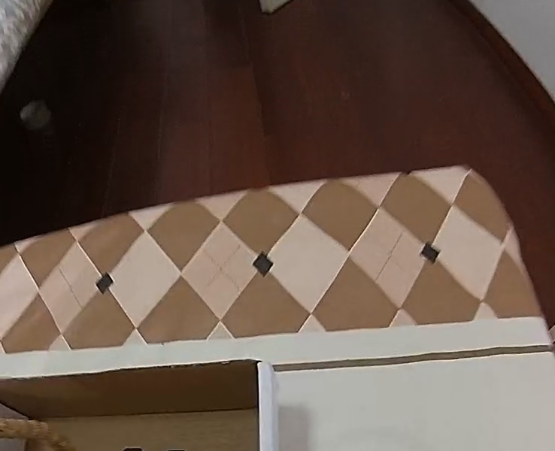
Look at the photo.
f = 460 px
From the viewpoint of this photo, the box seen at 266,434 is 19.0 cm away.
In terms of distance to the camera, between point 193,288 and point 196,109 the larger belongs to point 196,109.
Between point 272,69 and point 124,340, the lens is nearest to point 124,340.
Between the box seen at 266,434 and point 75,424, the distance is 15.5 cm.
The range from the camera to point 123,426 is 26.3 cm.
